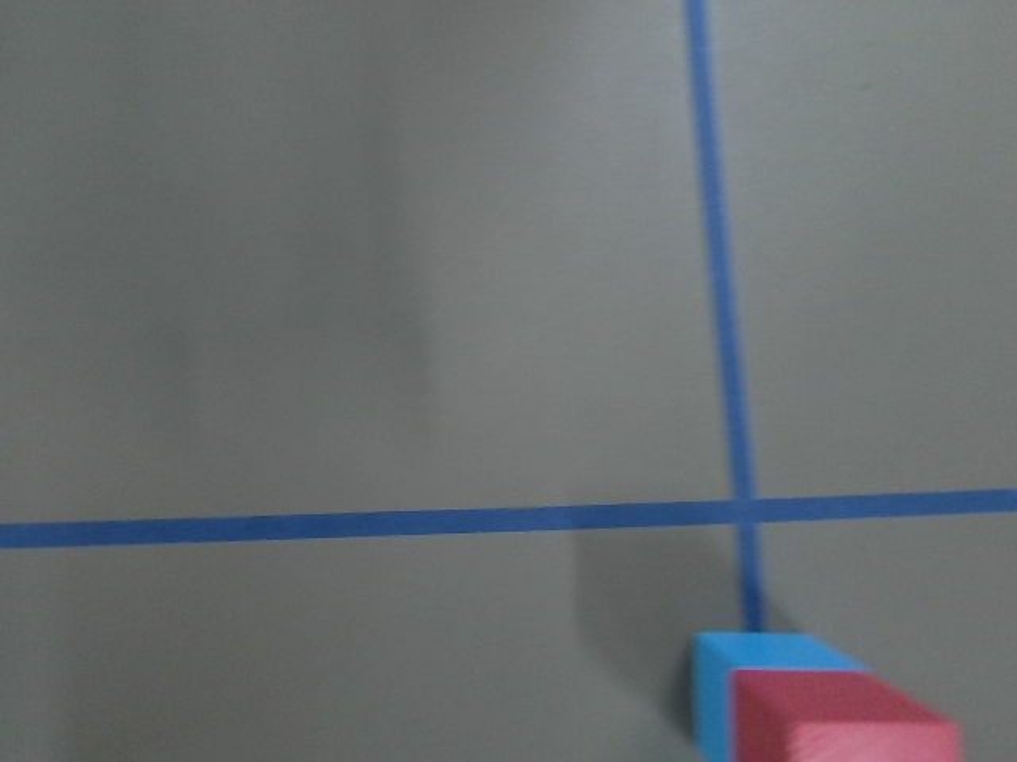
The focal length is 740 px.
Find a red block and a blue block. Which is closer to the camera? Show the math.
Red block: pixel (796, 715), depth ≈ 22.0 cm
Blue block: pixel (722, 651), depth ≈ 28.0 cm
Depths: 22.0 < 28.0
Answer: red block
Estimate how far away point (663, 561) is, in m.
0.311
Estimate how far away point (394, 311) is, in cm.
31.1
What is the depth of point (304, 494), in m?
0.305
